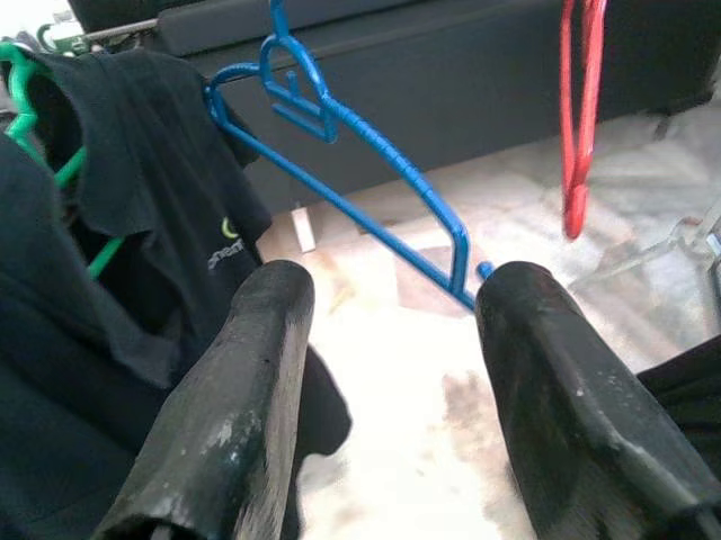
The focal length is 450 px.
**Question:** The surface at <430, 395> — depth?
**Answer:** That's 92.4 centimetres.

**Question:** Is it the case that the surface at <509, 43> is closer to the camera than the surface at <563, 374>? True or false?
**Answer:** False.

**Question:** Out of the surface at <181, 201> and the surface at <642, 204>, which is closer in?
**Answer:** the surface at <181, 201>

